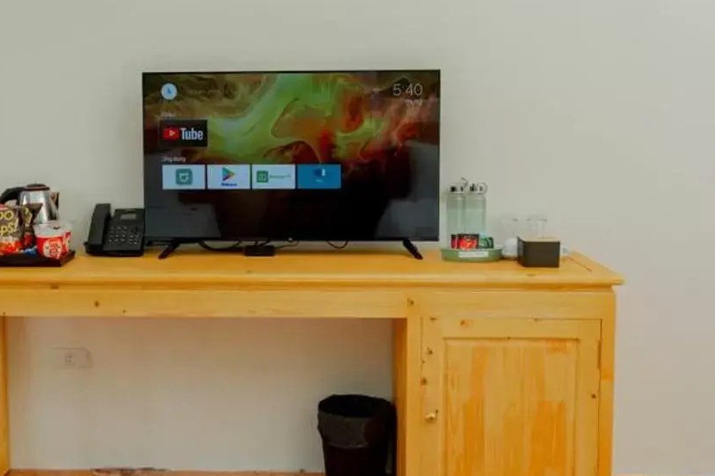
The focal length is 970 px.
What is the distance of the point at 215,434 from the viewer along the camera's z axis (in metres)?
3.44

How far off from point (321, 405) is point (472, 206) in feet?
2.80

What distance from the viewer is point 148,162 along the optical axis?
10.5 ft

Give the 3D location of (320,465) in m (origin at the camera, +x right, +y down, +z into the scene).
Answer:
(-0.14, 0.82, 3.48)

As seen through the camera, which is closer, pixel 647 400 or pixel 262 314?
pixel 262 314

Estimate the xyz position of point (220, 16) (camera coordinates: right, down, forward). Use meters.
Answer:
(-0.48, -0.76, 3.32)

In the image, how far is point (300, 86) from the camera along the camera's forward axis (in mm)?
3193

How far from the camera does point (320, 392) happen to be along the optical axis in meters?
3.45

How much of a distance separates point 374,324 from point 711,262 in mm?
1170

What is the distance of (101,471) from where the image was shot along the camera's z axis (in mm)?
3397

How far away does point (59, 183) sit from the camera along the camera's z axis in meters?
3.35

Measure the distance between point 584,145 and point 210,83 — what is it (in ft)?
4.23

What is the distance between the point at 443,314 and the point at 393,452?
0.66 m

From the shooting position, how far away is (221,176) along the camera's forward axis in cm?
321

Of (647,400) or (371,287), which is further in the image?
(647,400)

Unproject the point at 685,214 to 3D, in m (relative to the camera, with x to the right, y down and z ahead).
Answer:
(1.11, -0.08, 3.45)

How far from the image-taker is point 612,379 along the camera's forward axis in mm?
2974

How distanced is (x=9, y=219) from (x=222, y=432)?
1.08m

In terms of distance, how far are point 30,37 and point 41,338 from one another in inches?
41.6

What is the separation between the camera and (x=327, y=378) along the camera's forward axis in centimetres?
344
